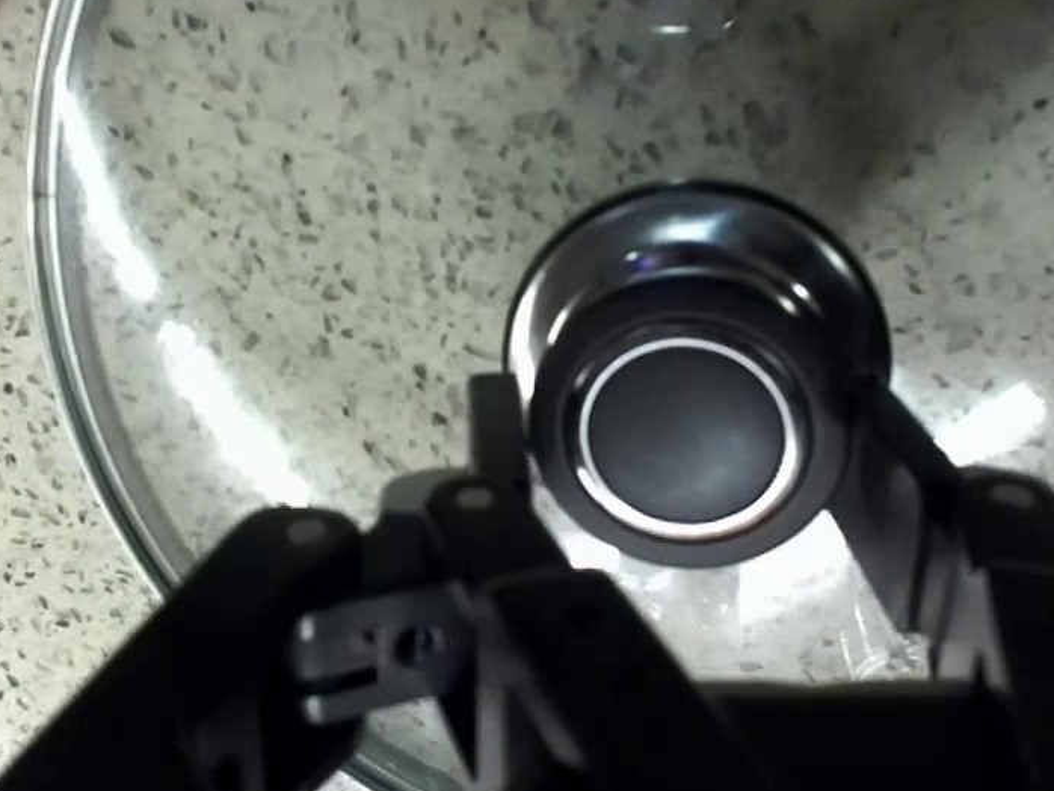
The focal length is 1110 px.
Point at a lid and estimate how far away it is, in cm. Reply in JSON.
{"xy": [1035, 30], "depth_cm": 18.2}
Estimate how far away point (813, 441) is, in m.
0.16
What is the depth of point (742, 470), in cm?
16.0
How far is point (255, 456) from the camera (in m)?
0.24
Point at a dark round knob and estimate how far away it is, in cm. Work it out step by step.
Pixel: (692, 450)
Endpoints: (579, 437), (798, 437)
Apparent size = 798 − 579 = 219 px
True size ≈ 3.1 cm
Depth = focal length × true size ÷ apparent size = 1110 × 3.1 ÷ 219 = 15.7 cm
